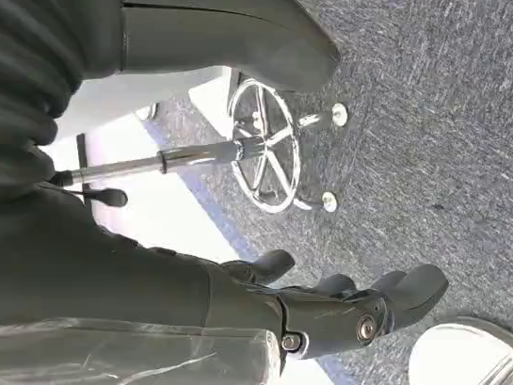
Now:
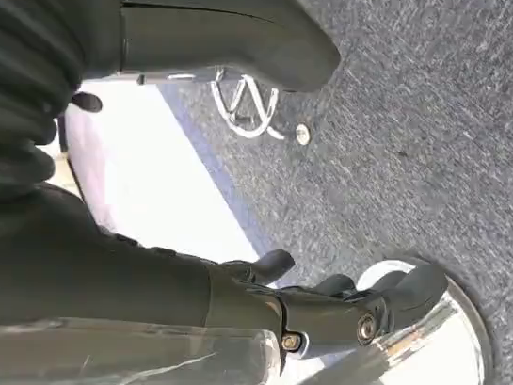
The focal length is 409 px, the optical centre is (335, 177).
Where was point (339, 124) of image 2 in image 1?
[366, 186]
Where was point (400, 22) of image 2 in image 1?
[414, 75]
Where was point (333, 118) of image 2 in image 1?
[359, 180]
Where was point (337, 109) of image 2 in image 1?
[362, 171]
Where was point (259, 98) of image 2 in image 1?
[282, 172]
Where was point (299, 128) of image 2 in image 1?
[325, 196]
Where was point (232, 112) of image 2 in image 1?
[255, 189]
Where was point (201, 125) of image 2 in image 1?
[225, 207]
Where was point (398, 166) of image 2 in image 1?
[436, 220]
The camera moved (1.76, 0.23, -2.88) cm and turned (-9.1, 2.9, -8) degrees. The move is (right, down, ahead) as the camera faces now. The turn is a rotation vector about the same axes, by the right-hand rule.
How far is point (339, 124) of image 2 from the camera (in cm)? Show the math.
Match in image 1: (366, 186)
Lens distortion: small
Corrected for the turn = (366, 186) rotated by (9.1, -2.9, 8) degrees = (348, 124)
Shift in x = 348 - 339 = 9 px, too small to triangulate
Depth by eye ≈ 80.7 cm
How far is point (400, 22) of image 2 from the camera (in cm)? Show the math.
Match in image 1: (414, 75)
Lens distortion: small
Corrected for the turn = (414, 75) rotated by (9.1, -2.9, 8) degrees = (415, 15)
Shift in x = 415 - 400 = 15 px
Pixels from centre = 415 - 335 = 80 px
Depth = (focal length × move right - pixels from centre × move ahead) / shift = (409 × 1.76 - 80 × (-2.88)) / 15 = (719.84 - (-230.4)) / 15 = 950.24 / 15 = 63.3 cm
